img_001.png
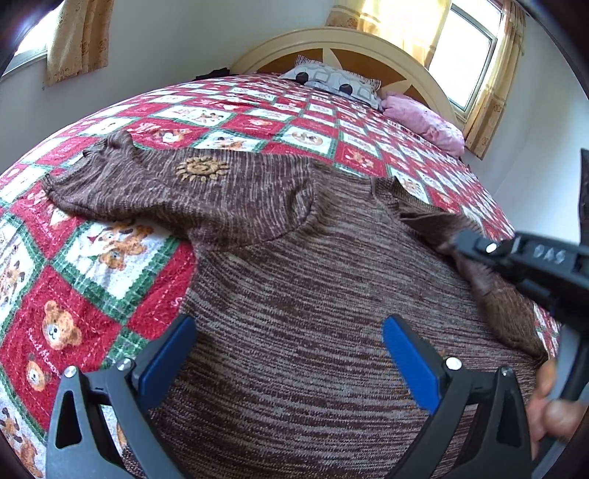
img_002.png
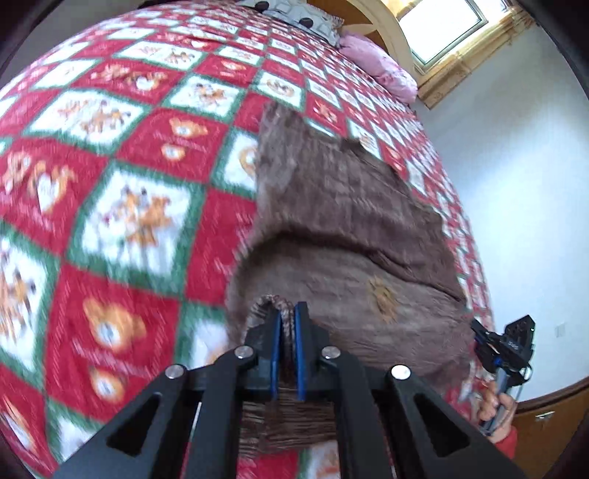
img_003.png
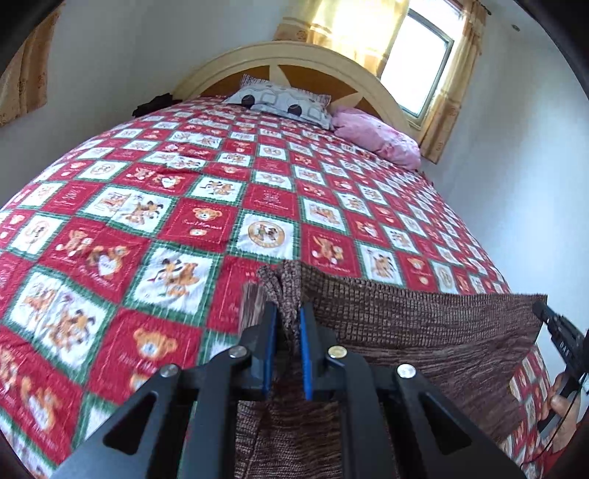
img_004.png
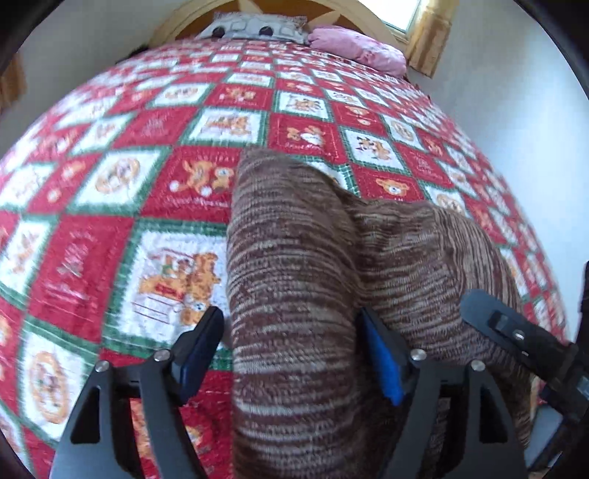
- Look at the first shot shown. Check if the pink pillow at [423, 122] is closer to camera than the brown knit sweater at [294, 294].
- No.
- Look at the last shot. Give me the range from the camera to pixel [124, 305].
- 10.8 centimeters.
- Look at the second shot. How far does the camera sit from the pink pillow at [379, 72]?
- 91.4 centimeters.
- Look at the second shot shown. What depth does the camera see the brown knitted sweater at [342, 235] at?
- 21.5 centimeters.
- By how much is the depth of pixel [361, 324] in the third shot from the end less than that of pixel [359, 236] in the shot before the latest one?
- 18.7 centimeters.
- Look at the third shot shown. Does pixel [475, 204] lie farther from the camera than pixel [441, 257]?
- Yes.
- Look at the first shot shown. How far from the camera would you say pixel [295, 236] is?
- 17.1 centimeters.
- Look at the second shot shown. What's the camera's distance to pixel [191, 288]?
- 14.1 centimeters.
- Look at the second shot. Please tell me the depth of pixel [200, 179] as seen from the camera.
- 17.6 centimeters.
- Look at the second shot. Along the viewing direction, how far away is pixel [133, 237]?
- 12.9 centimeters.
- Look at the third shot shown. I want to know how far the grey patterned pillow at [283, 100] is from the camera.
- 106.4 centimeters.
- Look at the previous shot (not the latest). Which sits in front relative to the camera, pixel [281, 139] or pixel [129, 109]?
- Pixel [281, 139].
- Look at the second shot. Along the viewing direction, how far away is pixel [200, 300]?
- 14.1 centimeters.
